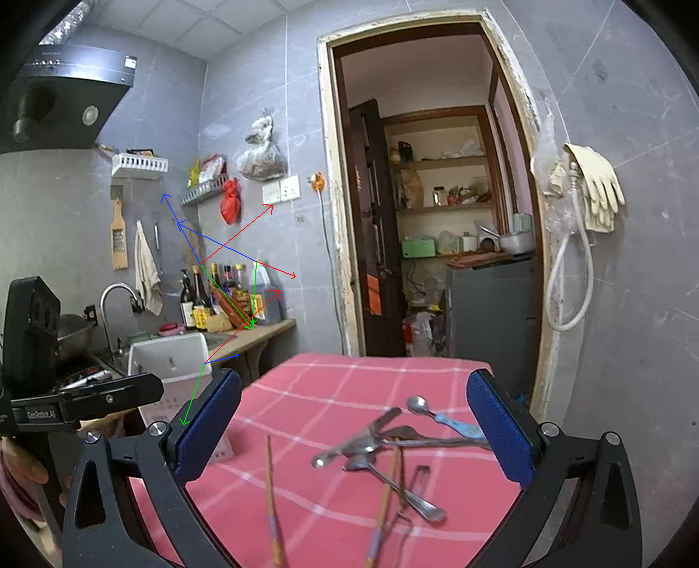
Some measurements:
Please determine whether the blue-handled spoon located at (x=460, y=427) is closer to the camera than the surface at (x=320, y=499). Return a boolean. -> false
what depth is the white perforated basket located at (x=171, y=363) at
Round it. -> about 12 inches
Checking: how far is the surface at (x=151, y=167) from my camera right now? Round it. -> about 31 inches
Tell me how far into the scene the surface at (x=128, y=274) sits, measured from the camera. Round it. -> about 32 inches
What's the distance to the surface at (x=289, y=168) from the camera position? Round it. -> about 37 inches
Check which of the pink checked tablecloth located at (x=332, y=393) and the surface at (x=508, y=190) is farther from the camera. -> the surface at (x=508, y=190)
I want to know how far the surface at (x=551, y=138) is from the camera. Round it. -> about 21 inches
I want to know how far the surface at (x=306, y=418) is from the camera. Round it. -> about 16 inches
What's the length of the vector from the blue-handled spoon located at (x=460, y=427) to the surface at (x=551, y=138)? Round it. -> about 33 inches
